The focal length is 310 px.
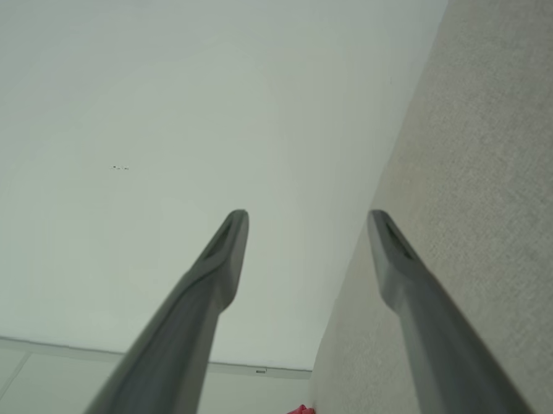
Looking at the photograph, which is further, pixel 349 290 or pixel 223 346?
pixel 223 346

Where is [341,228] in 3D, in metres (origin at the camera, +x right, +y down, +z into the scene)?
(0.163, 0.054, 0.744)

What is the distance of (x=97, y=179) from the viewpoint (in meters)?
0.72

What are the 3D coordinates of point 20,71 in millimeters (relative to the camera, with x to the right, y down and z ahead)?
(-495, -263, 599)

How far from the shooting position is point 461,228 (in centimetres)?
21.7

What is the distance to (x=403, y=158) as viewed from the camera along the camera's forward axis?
14.05 inches

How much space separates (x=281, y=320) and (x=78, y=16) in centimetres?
89.7

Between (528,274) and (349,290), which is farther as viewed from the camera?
(349,290)

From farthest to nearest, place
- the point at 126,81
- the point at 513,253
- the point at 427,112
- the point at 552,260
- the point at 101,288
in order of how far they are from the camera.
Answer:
the point at 101,288, the point at 126,81, the point at 427,112, the point at 513,253, the point at 552,260

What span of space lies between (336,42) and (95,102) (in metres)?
0.48

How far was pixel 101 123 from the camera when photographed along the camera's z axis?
646 mm

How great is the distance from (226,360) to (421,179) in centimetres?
106.7

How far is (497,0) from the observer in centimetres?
21.4

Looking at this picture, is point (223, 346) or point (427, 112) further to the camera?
point (223, 346)

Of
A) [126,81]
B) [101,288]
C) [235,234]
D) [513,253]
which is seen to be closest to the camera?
[235,234]

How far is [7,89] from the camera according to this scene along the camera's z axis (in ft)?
2.04

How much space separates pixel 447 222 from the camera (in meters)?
0.24

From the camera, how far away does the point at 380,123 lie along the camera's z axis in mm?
589

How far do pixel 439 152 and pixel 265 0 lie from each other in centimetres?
41.0

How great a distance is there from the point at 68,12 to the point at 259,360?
43.87 inches

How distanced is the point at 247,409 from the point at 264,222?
0.70 metres

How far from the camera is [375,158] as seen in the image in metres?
0.63

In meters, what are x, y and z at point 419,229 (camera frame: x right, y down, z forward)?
(0.139, 0.022, 0.280)
